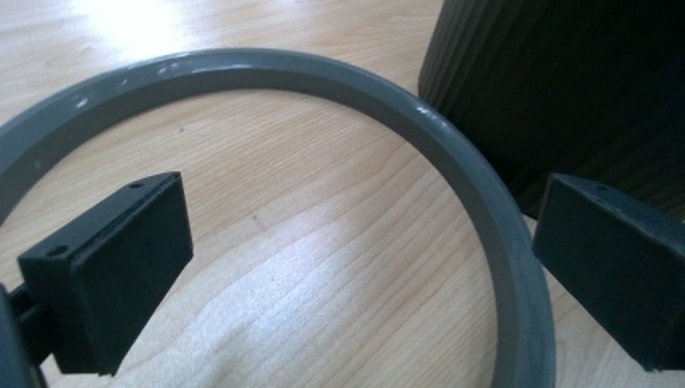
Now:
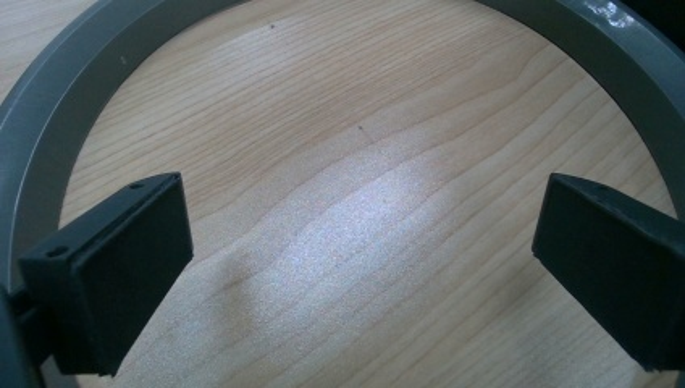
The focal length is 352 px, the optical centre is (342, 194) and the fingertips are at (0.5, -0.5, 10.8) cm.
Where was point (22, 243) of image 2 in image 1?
out of view
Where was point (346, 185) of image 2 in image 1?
[241, 267]
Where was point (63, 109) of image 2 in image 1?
out of view
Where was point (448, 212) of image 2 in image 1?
[324, 285]
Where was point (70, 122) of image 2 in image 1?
out of view
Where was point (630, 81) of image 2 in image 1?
[457, 173]
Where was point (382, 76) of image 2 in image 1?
[274, 172]
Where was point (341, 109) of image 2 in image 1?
[239, 201]
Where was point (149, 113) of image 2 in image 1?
[61, 212]
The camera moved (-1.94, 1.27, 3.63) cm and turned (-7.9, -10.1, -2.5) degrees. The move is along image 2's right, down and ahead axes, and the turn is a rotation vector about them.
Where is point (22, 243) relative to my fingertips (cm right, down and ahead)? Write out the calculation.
Match in image 1: out of view, so can't triangulate
Estimated depth ≈ 10.5 cm
Right of the camera ≈ -9.7 cm
Down from the camera ≈ 1.5 cm
From the fingertips = (right, down, depth) − fingertips = (-9.7, 1.5, 10.5) − (0.5, -0.5, 10.8) = (-10.2, 2.0, -0.3) cm
Between the fingers? no
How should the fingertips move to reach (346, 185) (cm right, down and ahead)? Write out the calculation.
Match in image 1: (241, 267)
Lens distortion: small
With the camera's turn undone = (241, 267) rotated by (7.9, 10.1, 2.5) degrees = (305, 213)
Shift in x = 305 − 346 = -41 px
Pixels from centre = 305 − 342 = -37 px
Depth = (focal length × move right − pixels from centre × move ahead) ÷ shift = (352 × (-1.94) − (-37) × 3.63) ÷ (-41) = (-682.88 − (-134.31)) ÷ (-41) = -548.57 ÷ (-41) = 13.4 cm
Right of the camera = (x − centre x) × depth ÷ focal length = (346 − 342) × 13.4 ÷ 352 = 0.2 cm
Down from the camera = (y − centre y) × depth ÷ focal length = (185 − 194) × 13.4 ÷ 352 = -0.3 cm
From the fingertips = (right, down, depth) − fingertips = (0.2, -0.3, 13.4) − (0.5, -0.5, 10.8) = (-0.3, 0.2, 2.6) cm
Between the fingers? no
